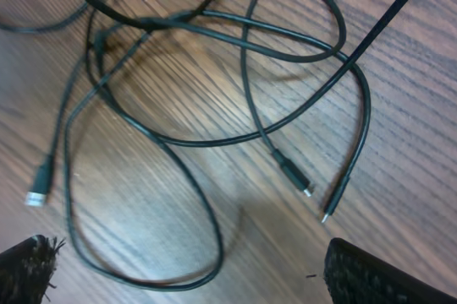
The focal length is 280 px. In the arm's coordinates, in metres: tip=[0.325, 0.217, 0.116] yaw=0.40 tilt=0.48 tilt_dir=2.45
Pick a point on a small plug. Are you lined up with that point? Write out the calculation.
Small plug: at (36, 197)
Where the gripper would land: (230, 194)
Error right in the picture ≈ -0.187 m
Error up in the picture ≈ -0.013 m
Picture right, in the arm's axes = (cos(yaw), sin(yaw)) = (cos(0.40), sin(0.40)) = (0.921, 0.389)
Picture up, in the arm's axes = (-sin(yaw), cos(yaw)) = (-0.389, 0.921)
Move = error right · picture right + error up · picture up = -0.187 · (0.921, 0.389) + (-0.013) · (-0.389, 0.921) = (-0.167, -0.085) m
Target = tip + move = (0.325, 0.217) + (-0.167, -0.085) = (0.158, 0.132) m
Length of the move = √((-0.167)² + (-0.085)²) = 0.187 m
Lined up (within 0.02 m)? 0.187 ≥ 0.02, so no
